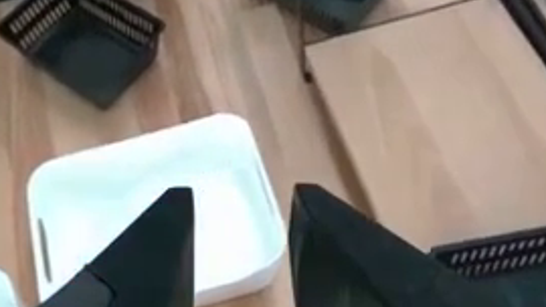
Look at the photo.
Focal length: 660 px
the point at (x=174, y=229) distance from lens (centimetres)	8
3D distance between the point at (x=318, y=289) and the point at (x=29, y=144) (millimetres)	613
